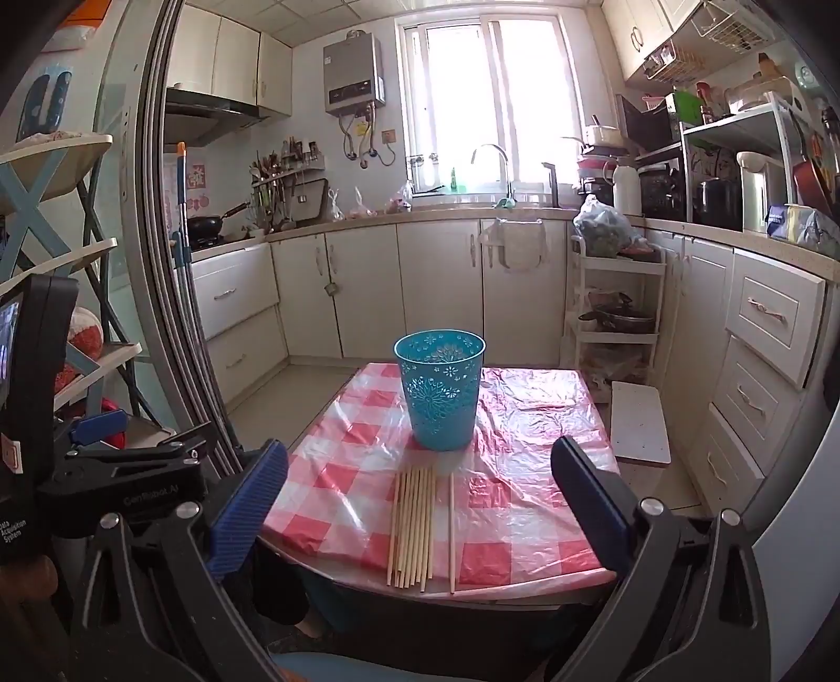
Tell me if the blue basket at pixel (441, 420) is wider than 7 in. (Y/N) N
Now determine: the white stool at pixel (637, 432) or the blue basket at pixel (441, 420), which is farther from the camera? the white stool
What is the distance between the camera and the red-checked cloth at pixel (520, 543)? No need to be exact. ~12 in
